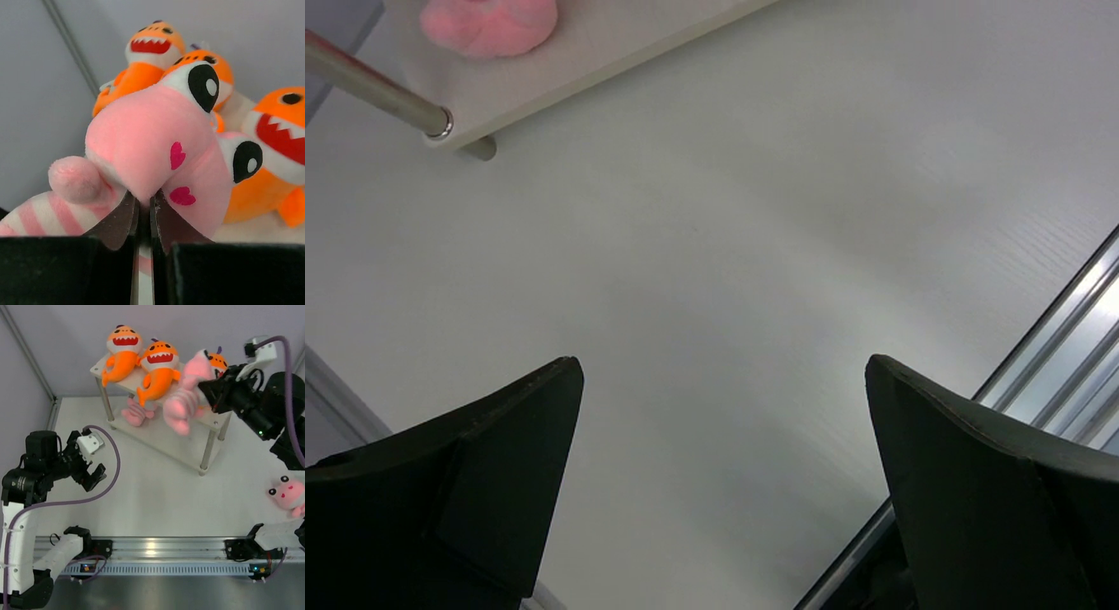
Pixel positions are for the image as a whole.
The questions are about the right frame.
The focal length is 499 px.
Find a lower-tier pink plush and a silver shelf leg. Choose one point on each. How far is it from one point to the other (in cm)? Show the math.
Lower-tier pink plush: pixel (490, 19), depth ~ 37.1 cm
Silver shelf leg: pixel (382, 89), depth ~ 36.9 cm
Gap in the image plane ~ 9.7 cm
Depth gap = 37.1 - 36.9 = 0.2 cm
Straight-line distance = sqrt(gap in the image plane**2 + depth gap**2) = sqrt(9.7**2 + 0.2**2) = 9.7 cm
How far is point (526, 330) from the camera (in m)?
0.476
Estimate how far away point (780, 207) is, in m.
0.436
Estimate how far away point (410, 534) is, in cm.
7.1
